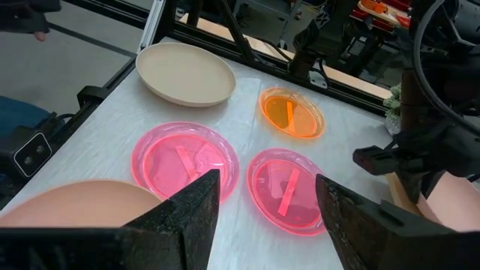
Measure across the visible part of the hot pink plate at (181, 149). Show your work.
Real span ≈ 15.6 cm
Edges: (132, 158), (238, 163)
Span in the image = sqrt((238 - 132)^2 + (163 - 158)^2) = 106 px
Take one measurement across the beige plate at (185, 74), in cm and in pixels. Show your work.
Real span ≈ 19.1 cm
Edges: (136, 62), (234, 87)
Span in the image = sqrt((234 - 136)^2 + (87 - 62)^2) = 101 px
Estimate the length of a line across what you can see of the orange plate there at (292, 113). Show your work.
Real span ≈ 15.3 cm
Edges: (259, 99), (324, 127)
Span in the image = sqrt((324 - 259)^2 + (127 - 99)^2) = 71 px
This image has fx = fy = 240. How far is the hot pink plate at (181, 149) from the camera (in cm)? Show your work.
Distance = focal length * real span / span in the image = 240 * 15.6 / 106 = 35.3 cm
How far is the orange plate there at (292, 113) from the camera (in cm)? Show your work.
Distance = focal length * real span / span in the image = 240 * 15.3 / 71 = 51.7 cm
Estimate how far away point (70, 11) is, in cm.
195.1
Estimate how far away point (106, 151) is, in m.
0.337
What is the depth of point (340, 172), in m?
0.462
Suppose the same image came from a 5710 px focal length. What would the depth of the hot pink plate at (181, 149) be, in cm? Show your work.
Distance = focal length * real span / span in the image = 5710 * 15.6 / 106 = 840.3 cm
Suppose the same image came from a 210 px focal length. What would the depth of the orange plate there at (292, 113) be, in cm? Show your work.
Distance = focal length * real span / span in the image = 210 * 15.3 / 71 = 45.3 cm
